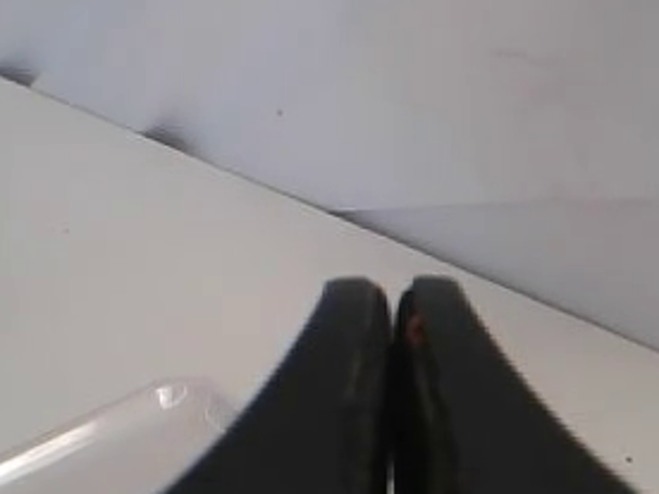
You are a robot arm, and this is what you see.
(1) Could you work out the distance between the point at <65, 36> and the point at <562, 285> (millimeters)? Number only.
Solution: 463
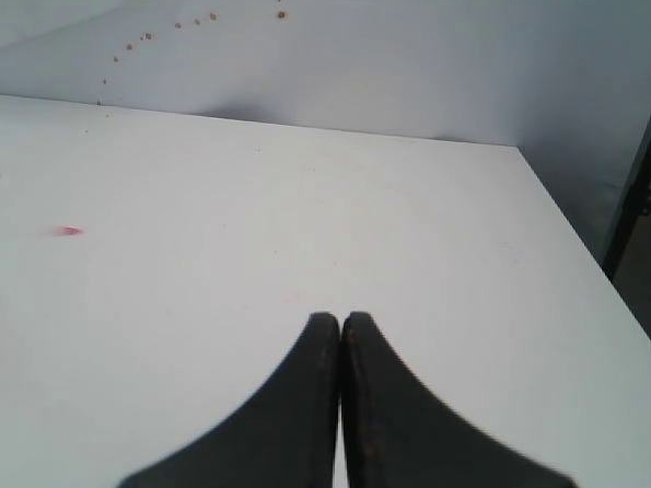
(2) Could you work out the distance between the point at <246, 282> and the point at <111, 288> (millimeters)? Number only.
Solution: 100
